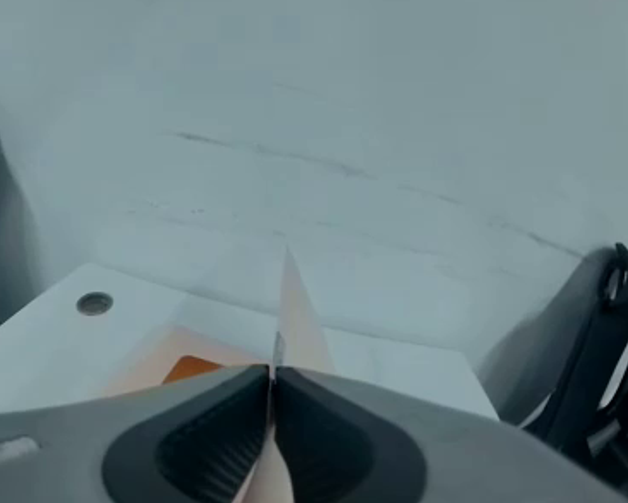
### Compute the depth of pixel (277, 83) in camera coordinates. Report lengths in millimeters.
Roughly 363 millimeters.

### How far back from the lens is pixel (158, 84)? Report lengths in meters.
Roughly 0.342 meters.

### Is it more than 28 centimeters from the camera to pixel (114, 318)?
Yes

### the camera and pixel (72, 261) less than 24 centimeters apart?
No

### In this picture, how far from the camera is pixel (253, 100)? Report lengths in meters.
I'd say 0.371 meters.

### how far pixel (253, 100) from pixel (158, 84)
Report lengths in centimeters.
Approximately 17.2 centimeters.

